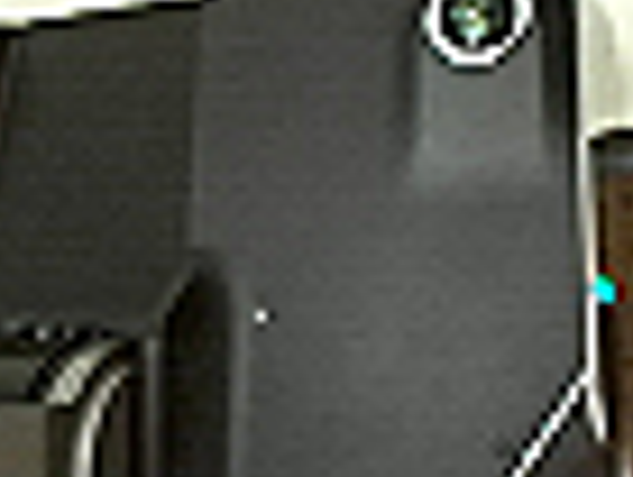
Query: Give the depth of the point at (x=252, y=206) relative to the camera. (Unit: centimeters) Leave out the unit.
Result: 49.2
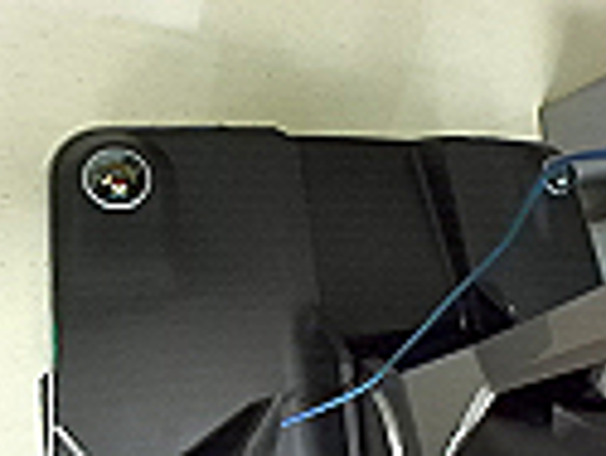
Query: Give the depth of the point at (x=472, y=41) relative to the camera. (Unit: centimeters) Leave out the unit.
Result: 95.5
